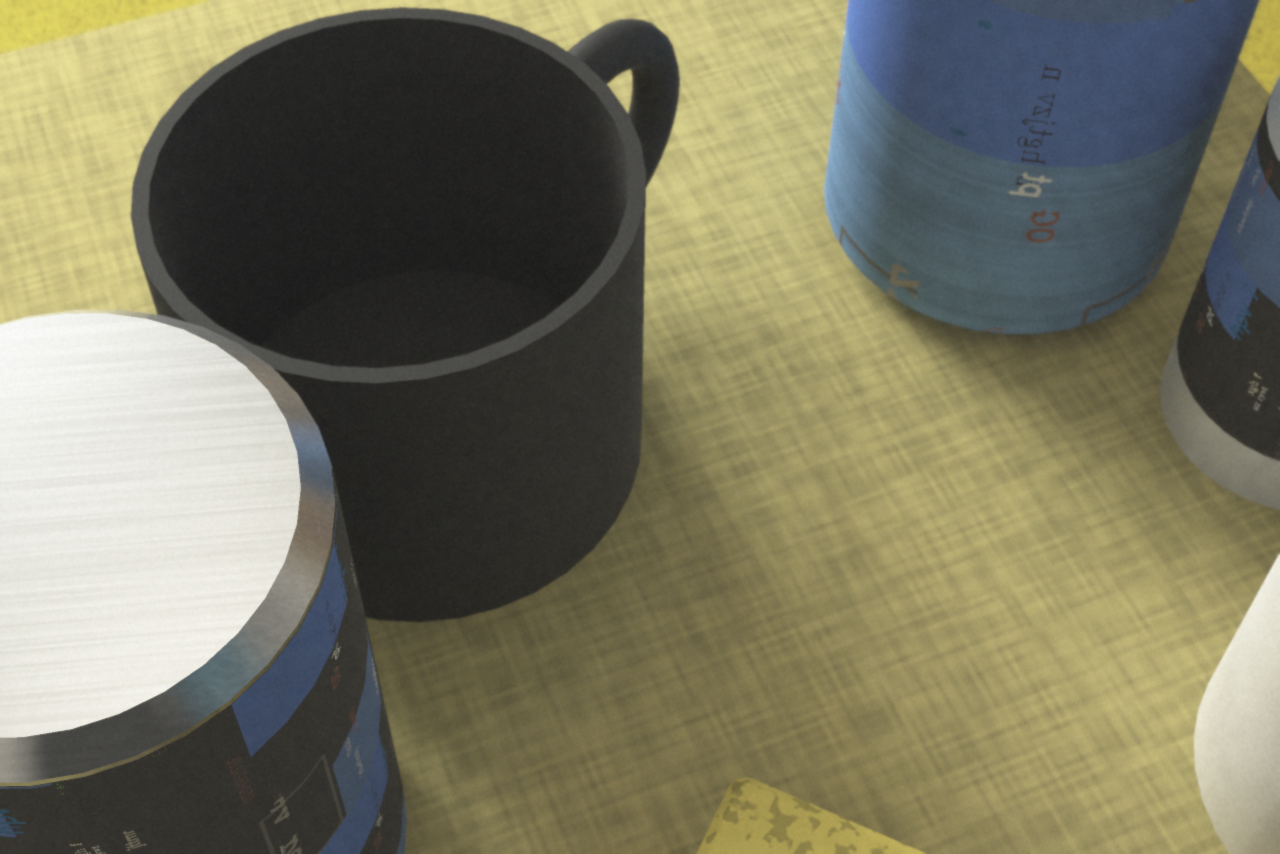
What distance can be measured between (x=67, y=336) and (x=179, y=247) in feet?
0.283

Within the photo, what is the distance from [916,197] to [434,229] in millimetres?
102

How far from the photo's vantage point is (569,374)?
1.030ft

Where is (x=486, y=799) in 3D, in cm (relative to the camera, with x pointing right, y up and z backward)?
(-2.8, -6.8, -33.4)

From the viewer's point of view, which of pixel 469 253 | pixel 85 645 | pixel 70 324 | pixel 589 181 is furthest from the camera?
pixel 469 253

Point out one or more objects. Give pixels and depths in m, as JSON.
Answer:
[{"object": "mug", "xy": [425, 255], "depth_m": 0.399}]

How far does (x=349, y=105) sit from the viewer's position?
36.0 centimetres

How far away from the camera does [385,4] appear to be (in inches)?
18.11

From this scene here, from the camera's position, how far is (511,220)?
0.384 metres

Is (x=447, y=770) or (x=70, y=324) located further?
(x=447, y=770)

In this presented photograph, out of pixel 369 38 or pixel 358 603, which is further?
pixel 369 38

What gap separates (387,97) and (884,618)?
0.141 m

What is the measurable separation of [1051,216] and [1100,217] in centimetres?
1.0

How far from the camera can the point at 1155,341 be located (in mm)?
398

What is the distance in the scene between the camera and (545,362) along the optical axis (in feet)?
1.003

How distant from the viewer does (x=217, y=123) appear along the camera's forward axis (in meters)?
0.341

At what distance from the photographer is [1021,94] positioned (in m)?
0.338

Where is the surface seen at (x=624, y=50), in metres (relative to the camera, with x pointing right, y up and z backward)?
(-0.003, 0.073, -0.356)
